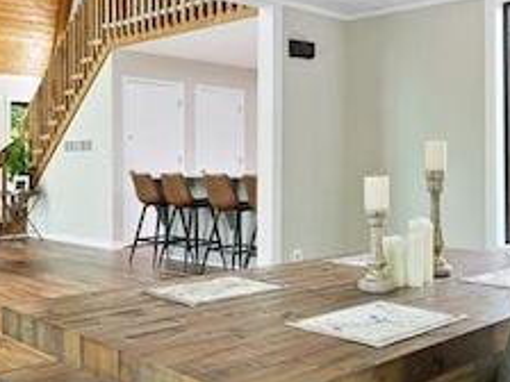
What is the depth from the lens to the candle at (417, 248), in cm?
216.1
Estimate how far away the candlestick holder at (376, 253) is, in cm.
204.1
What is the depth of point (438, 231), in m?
2.342
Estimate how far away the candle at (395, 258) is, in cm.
214.1
